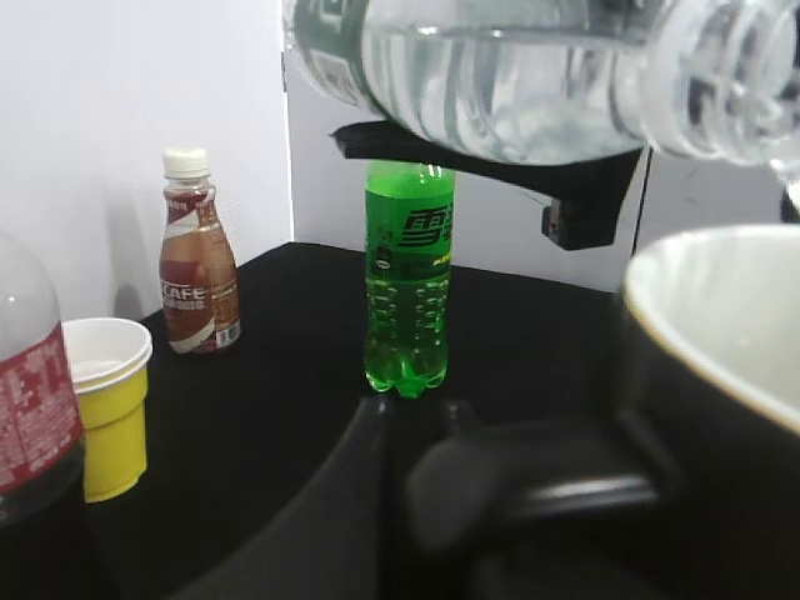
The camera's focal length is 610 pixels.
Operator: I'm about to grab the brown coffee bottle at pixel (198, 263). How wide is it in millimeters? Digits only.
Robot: 53
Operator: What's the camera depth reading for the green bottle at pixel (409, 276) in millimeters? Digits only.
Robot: 419
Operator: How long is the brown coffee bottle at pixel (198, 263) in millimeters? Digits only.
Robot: 160
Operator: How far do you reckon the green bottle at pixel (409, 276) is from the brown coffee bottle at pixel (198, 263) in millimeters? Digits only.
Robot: 175
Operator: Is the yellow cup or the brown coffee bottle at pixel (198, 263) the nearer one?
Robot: yellow cup
